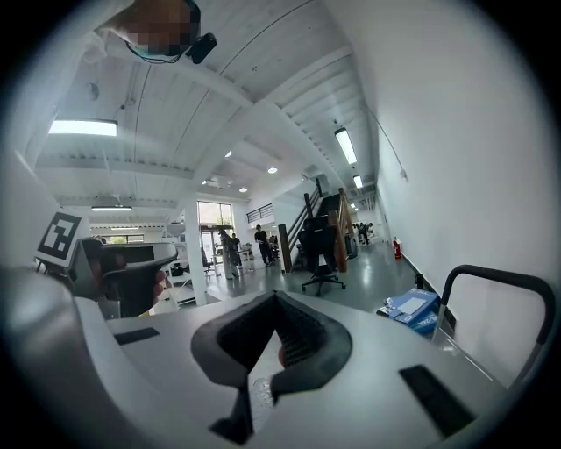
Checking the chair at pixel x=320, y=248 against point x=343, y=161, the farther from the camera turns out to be point x=343, y=161.
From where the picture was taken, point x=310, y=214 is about 4.77 m away.
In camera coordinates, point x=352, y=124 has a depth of 1.79 m.
